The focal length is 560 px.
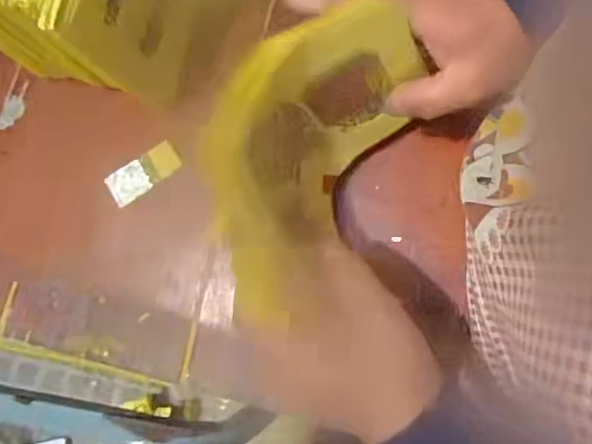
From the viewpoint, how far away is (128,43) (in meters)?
0.402

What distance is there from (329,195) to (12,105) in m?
0.249

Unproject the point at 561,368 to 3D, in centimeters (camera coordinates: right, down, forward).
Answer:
(8.7, 4.8, 17.8)

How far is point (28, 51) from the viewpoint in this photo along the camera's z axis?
16.22 inches

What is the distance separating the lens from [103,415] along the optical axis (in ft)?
1.231

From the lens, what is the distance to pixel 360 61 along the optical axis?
0.986 feet

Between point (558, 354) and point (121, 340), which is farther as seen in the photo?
point (121, 340)

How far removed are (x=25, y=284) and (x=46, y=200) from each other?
0.058 metres

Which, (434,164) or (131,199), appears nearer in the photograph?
(434,164)

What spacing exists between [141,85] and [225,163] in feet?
0.545

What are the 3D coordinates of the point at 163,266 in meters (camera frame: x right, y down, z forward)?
(-0.087, 0.027, 0.428)

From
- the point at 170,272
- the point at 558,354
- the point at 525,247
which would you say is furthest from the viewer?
the point at 170,272

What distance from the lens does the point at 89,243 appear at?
17.44 inches

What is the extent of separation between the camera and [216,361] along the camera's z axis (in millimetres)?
404

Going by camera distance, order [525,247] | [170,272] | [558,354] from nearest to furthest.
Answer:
[558,354]
[525,247]
[170,272]

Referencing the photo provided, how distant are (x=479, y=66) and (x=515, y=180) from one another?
7.8cm

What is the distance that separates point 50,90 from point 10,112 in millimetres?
32

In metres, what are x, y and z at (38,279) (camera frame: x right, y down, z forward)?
(-0.170, 0.034, 0.445)

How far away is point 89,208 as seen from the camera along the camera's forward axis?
44.6 cm

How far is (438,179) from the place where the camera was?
15.13 inches

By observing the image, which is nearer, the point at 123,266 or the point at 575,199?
the point at 575,199

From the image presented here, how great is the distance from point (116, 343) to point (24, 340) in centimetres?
6.0

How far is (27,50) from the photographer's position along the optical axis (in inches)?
16.19
